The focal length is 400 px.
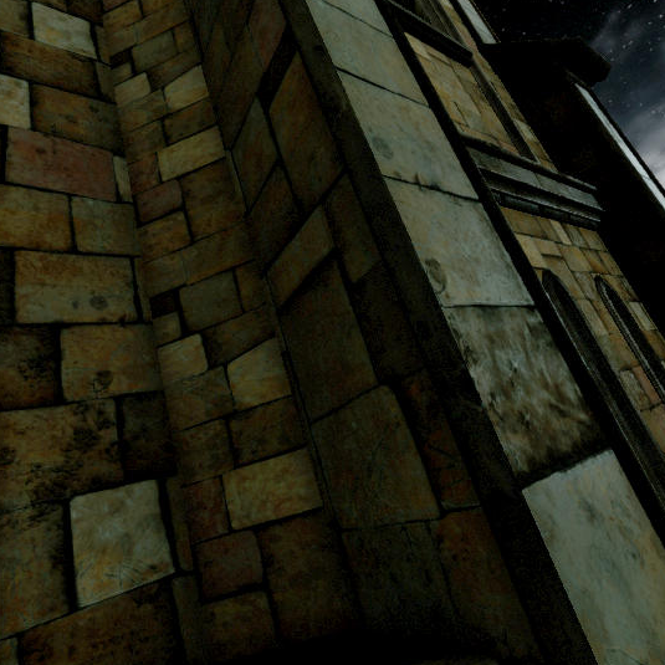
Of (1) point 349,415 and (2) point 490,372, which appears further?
(1) point 349,415

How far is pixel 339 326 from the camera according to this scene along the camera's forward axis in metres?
1.58

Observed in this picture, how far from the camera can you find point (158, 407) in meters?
1.96

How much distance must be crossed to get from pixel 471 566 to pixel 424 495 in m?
0.22

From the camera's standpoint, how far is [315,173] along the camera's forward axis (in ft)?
5.51

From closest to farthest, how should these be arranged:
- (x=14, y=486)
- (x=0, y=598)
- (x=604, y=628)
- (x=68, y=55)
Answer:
(x=604, y=628), (x=0, y=598), (x=14, y=486), (x=68, y=55)

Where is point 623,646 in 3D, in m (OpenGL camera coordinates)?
(0.73, -0.79, -1.02)

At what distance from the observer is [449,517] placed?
1202 mm

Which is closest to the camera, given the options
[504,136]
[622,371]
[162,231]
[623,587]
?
[623,587]

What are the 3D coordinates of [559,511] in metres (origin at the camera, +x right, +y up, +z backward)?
(0.63, -0.50, -1.13)

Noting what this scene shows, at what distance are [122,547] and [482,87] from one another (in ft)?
17.9

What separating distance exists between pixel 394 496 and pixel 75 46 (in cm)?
354

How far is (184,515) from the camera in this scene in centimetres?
181

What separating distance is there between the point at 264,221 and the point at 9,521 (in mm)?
1683

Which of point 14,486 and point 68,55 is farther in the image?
point 68,55

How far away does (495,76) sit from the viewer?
5.33 m

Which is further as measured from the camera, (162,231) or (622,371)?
(622,371)

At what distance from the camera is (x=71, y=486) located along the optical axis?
1617mm

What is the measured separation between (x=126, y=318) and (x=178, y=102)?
60.5 inches

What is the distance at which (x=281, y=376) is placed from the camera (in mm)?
1923

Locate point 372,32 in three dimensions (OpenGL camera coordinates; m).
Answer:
(0.19, 1.50, -2.04)

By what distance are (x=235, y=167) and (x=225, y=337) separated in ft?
3.32

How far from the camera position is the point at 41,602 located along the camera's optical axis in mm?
1411
